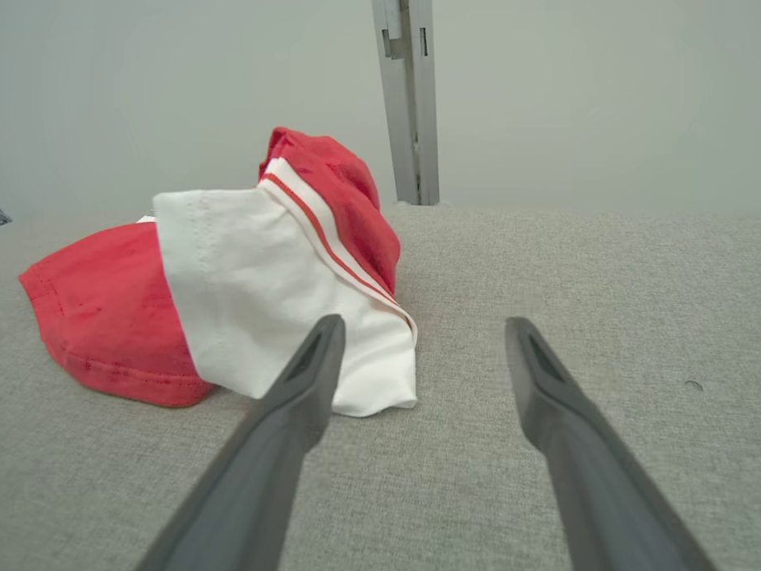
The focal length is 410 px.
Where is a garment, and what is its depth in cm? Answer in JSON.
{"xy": [280, 249], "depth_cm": 16.7}
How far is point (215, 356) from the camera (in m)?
0.18
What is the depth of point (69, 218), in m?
0.47
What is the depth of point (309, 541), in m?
0.16
